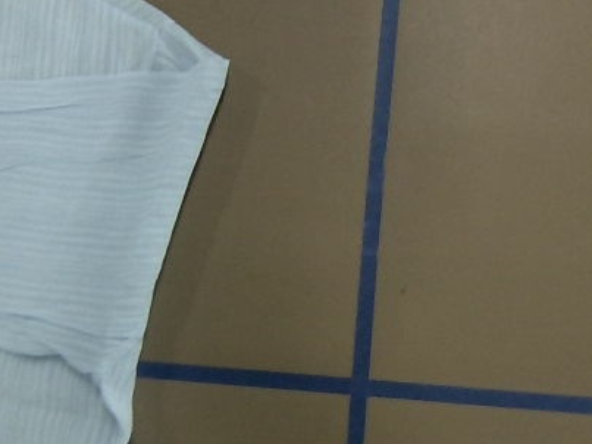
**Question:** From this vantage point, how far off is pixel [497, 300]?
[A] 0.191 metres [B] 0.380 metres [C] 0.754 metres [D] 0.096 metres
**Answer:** B

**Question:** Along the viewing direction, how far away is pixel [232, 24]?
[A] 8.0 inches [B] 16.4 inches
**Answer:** B

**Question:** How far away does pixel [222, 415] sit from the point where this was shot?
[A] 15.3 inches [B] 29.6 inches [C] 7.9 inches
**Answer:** A

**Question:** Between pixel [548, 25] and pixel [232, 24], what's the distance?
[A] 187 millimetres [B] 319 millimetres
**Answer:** A

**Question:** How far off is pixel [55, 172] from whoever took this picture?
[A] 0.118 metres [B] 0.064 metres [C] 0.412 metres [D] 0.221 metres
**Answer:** C

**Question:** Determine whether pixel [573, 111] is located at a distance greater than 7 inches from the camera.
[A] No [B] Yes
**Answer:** B

